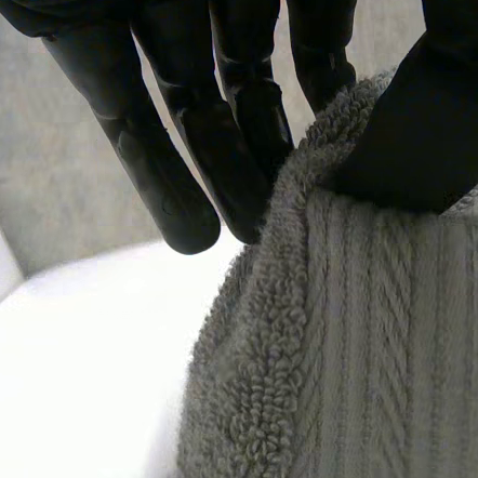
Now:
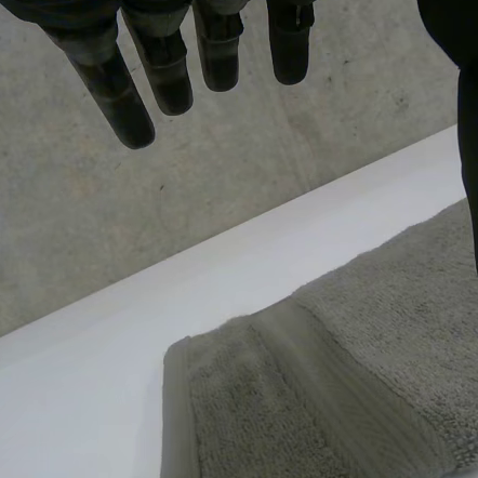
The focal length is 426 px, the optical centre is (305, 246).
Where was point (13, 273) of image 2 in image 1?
[92, 205]
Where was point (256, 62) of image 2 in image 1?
[362, 38]
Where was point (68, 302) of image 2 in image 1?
[135, 243]
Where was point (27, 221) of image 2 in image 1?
[113, 158]
